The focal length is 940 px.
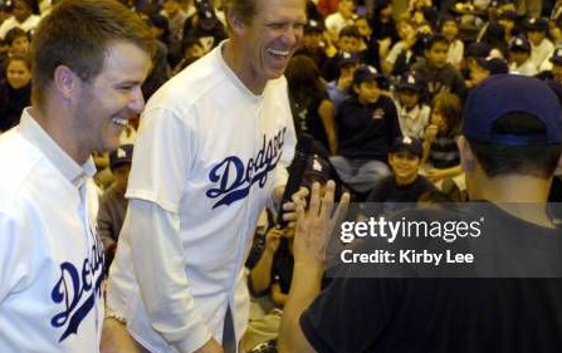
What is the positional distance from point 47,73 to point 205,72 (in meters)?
0.98

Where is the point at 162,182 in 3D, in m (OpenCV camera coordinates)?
(-0.38, 0.02, 3.01)

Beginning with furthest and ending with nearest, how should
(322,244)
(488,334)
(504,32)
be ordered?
(504,32), (322,244), (488,334)

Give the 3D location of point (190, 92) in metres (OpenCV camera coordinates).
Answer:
(-0.31, -0.28, 3.16)

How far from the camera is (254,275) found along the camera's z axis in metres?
6.74

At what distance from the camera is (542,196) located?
7.28 ft

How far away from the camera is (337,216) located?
294cm

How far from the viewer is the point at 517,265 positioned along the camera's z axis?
7.11 ft

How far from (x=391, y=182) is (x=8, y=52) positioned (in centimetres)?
601

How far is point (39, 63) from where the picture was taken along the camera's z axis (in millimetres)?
2357

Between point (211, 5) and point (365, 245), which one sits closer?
point (365, 245)

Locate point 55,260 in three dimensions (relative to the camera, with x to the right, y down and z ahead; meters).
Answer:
(-0.53, 0.20, 2.20)

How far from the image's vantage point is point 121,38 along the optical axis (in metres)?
2.39

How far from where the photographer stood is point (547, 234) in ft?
7.26

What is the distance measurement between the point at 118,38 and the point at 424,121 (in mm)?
7628

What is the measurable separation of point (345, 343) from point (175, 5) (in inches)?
481

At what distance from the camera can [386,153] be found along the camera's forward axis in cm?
903

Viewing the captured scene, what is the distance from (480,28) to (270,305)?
8.10 meters

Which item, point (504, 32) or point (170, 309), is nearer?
point (170, 309)

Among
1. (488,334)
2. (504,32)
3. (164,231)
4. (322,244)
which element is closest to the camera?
(488,334)

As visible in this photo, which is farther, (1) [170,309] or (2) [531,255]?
(1) [170,309]

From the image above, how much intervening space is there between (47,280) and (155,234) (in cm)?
85

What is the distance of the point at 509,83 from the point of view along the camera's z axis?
2299 millimetres
